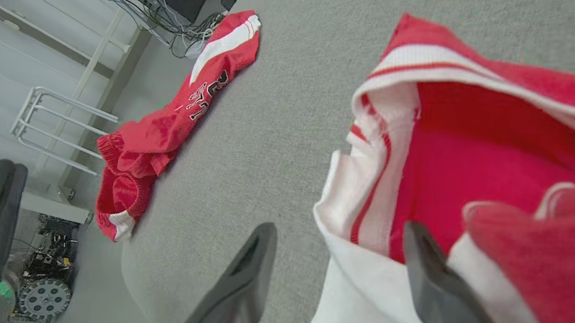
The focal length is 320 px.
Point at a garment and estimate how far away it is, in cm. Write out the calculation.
Pixel: (139, 149)
Edges: (96, 212), (238, 13)
Size in pixels = √((238 − 96)² + (212 − 13)²) = 244 px
Real size ≈ 28.7 cm
Depth = focal length × real size ÷ size in pixels = 320 × 28.7 ÷ 244 = 37.6 cm
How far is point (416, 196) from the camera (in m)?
0.137
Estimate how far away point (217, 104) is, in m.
0.341
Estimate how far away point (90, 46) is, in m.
2.172
